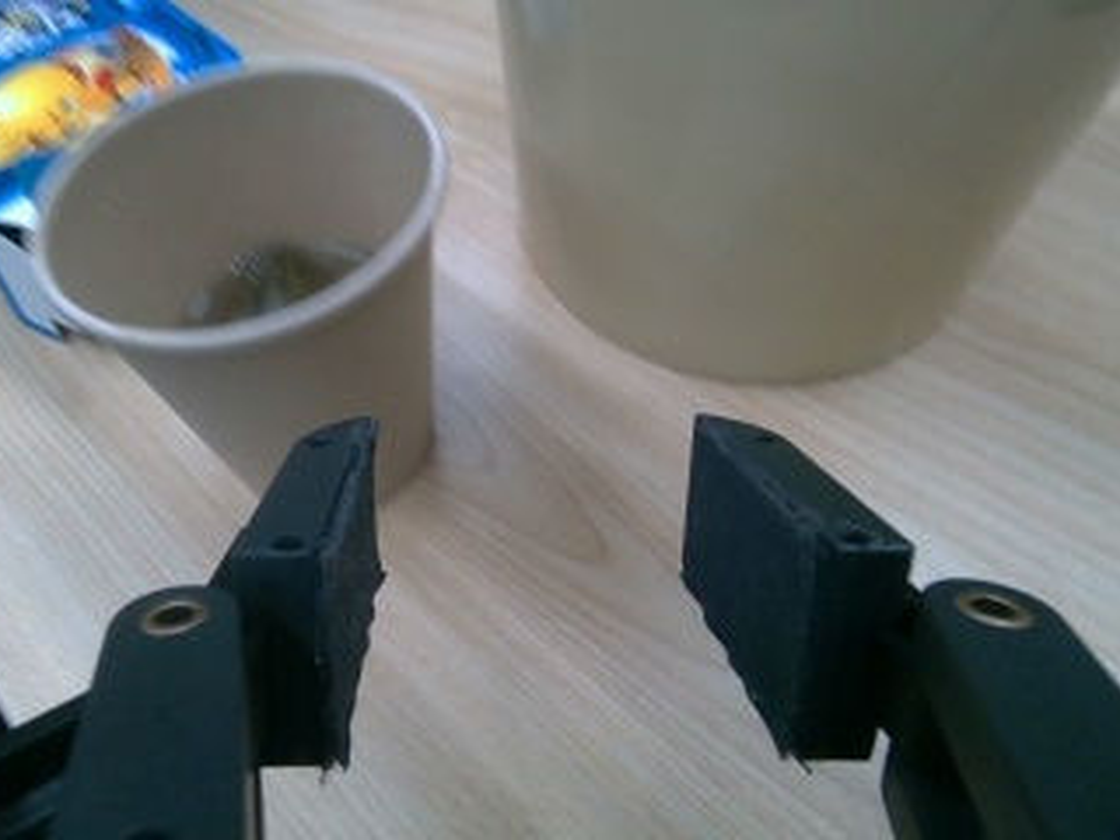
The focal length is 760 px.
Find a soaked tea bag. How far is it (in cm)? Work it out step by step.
Location: (285, 271)
Edge pixels: (191, 306), (352, 245)
Size in the image = sqrt((352 - 191)^2 + (306 - 245)^2) = 172 px
Real size: about 4.0 cm
Distance = focal length * real size / size in the image = 760 * 4.0 / 172 = 17.7 cm
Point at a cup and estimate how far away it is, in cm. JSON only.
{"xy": [785, 152], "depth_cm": 14.7}
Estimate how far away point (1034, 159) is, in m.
0.154
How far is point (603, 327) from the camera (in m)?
0.213
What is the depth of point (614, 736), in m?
0.158
